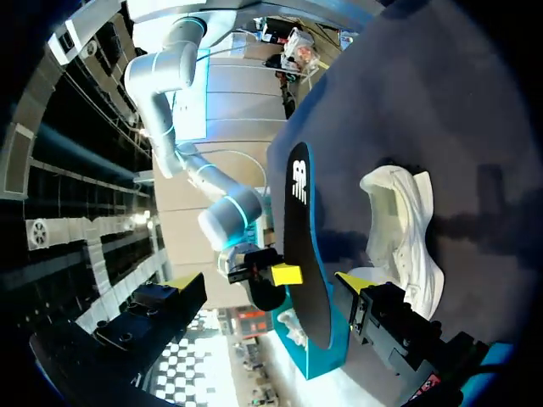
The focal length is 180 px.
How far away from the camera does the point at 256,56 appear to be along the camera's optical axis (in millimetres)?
2080

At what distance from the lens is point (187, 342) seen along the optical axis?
15.826 ft

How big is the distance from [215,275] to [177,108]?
7.038ft

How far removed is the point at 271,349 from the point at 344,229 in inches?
214.86

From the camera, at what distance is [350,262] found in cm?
41.7

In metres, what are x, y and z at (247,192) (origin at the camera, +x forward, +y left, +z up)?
(0.478, 0.061, 0.040)

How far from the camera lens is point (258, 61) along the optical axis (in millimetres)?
2199

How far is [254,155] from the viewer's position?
7.178 ft

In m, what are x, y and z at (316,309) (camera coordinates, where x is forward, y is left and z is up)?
(0.170, -0.050, -0.111)

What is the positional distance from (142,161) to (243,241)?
27.174ft

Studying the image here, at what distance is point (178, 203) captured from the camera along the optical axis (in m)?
2.011

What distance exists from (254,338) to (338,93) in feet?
24.752

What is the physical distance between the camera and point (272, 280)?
0.222m

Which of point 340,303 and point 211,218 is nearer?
point 340,303

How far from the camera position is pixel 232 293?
7.870 feet

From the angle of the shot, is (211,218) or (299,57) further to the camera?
(299,57)

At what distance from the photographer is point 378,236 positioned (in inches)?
9.25

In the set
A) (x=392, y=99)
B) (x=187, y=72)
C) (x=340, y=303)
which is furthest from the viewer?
(x=187, y=72)

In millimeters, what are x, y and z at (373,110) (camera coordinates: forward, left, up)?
(292, -219, 205)

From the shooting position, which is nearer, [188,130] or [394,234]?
[394,234]

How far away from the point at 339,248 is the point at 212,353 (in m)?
7.050

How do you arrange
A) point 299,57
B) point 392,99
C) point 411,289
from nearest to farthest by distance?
1. point 411,289
2. point 392,99
3. point 299,57

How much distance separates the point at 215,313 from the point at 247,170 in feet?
11.090
